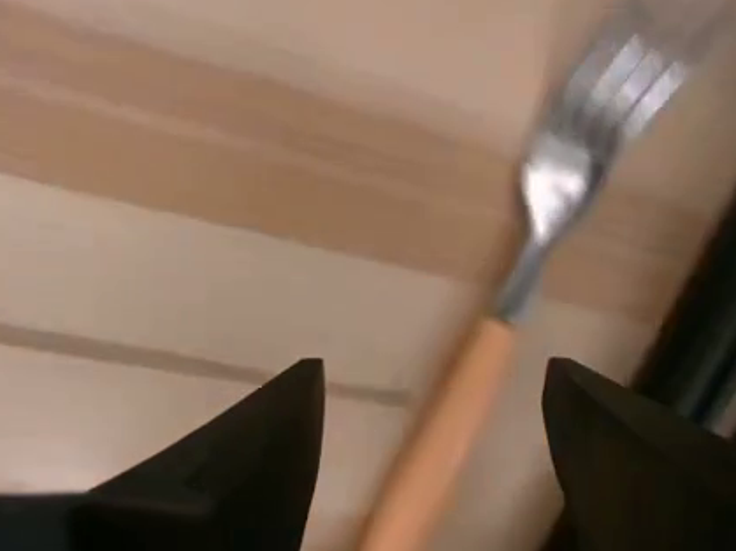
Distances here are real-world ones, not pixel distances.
Measured point to point, pixel (79, 81) and pixel (475, 116) are 104 mm apart.
The distance between the lens and pixel (171, 37) is 140 mm.
The camera's distance to pixel (668, 58) comes out to 171 mm.
Of pixel (62, 11) and pixel (2, 471), the more distant from the viewpoint is pixel (2, 471).
